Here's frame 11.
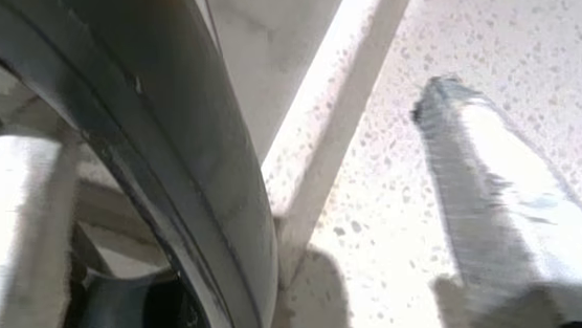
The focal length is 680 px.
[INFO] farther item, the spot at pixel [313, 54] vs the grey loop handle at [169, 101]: The spot at pixel [313, 54].
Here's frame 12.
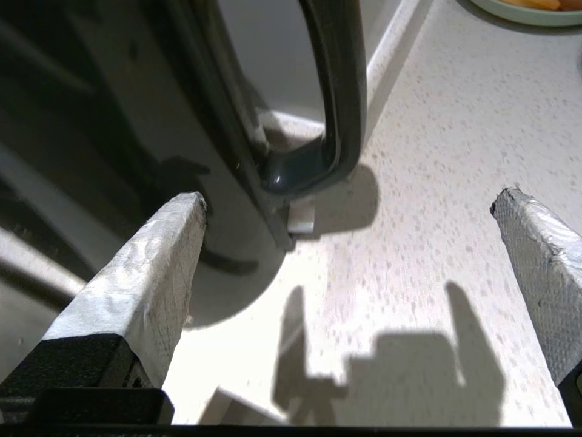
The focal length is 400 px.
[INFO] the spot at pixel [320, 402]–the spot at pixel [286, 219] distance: 11.7 centimeters.
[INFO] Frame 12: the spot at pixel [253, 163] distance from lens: 20.7 centimeters.
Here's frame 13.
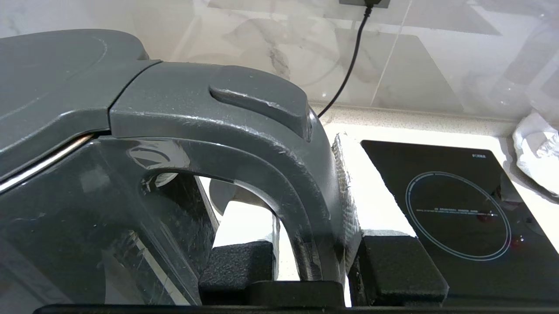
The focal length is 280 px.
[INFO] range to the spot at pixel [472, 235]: 49.7 centimeters.
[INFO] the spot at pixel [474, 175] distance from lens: 59.5 centimeters.
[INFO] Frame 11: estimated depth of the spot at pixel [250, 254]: 12.9 centimeters.
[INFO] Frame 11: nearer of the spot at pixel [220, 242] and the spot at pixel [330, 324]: The spot at pixel [220, 242].
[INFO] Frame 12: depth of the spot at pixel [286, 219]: 26.7 centimeters.
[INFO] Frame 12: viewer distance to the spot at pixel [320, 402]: 23.6 centimeters.
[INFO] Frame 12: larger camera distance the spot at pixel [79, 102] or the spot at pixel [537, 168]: The spot at pixel [537, 168].
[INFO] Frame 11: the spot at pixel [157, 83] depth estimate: 9.3 centimeters.
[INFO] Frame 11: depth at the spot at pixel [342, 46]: 28.5 centimeters.
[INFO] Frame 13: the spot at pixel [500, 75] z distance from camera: 58.4 centimeters.
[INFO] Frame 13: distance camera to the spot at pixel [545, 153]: 59.4 centimeters.
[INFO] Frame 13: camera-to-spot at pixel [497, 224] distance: 51.7 centimeters.
